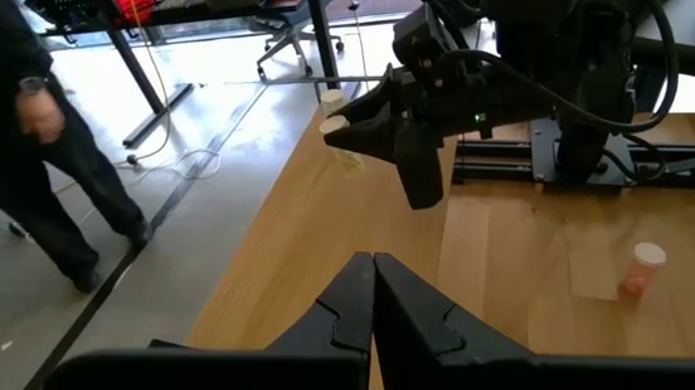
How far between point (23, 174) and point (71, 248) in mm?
386

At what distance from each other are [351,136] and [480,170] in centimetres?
32.2

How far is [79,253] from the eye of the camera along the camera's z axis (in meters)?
1.720

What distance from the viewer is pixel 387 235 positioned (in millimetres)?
391

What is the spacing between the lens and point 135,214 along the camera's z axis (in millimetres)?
1890

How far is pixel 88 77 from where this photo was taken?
158.87 inches

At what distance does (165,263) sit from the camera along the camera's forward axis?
187.2 centimetres

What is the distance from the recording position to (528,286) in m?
0.489

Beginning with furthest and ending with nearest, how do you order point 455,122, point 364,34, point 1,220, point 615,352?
point 364,34, point 1,220, point 615,352, point 455,122

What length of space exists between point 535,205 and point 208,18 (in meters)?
1.956

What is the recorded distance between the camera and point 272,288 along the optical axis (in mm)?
368

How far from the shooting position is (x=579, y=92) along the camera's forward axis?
341 millimetres

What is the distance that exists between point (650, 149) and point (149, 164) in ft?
8.696

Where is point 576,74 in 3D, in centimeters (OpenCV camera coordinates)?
(18.1, -9.5, 32.8)

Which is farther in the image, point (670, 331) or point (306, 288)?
point (670, 331)

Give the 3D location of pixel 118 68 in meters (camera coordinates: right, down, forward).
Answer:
(-2.305, -1.275, 4.033)

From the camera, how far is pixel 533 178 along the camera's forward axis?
0.609 meters

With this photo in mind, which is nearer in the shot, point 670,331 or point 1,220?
point 670,331

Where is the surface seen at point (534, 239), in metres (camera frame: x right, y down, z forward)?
(0.244, 0.059, 0.537)

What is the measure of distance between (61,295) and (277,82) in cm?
204.0

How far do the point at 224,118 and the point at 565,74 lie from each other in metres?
2.806

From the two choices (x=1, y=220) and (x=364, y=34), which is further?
(x=364, y=34)

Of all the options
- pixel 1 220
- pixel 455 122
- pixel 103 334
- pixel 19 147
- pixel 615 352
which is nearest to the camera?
pixel 455 122
